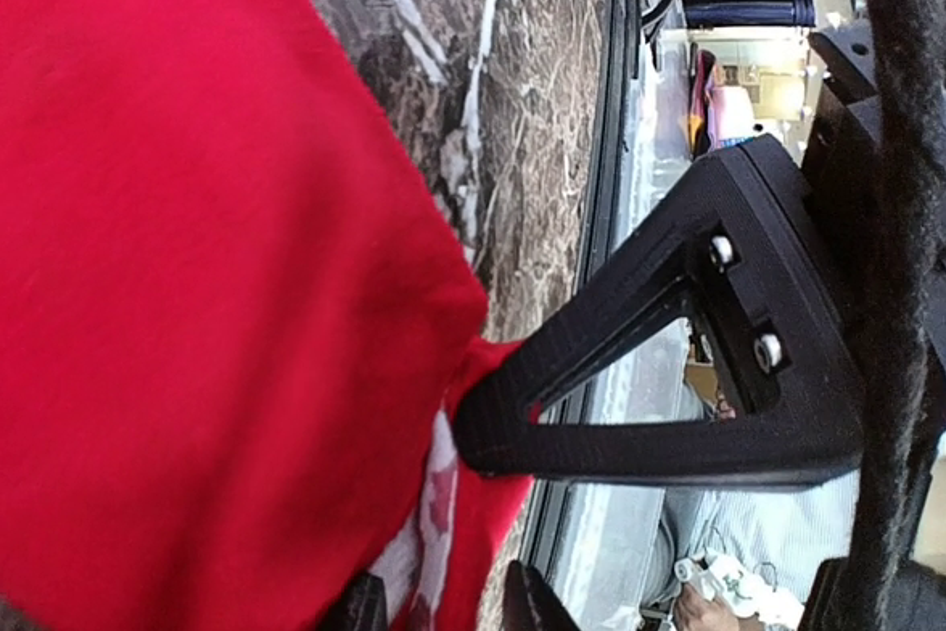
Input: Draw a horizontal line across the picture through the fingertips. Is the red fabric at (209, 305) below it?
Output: No.
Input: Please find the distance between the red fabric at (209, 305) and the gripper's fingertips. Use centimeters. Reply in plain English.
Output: Distance from the fingertips to the red fabric at (209, 305): 6.6 cm.
